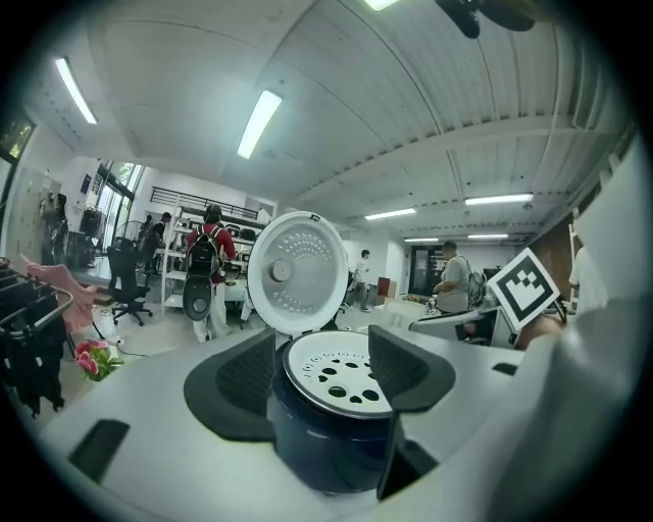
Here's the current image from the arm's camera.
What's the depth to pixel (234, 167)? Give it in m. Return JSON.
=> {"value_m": 2.60}
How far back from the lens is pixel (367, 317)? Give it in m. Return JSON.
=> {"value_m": 3.74}
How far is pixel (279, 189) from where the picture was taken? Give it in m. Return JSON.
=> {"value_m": 3.58}
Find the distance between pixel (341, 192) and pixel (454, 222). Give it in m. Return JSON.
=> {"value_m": 3.67}
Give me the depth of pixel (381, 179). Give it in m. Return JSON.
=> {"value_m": 2.70}
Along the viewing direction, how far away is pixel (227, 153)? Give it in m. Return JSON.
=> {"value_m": 2.11}
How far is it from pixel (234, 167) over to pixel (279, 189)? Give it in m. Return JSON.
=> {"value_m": 1.21}
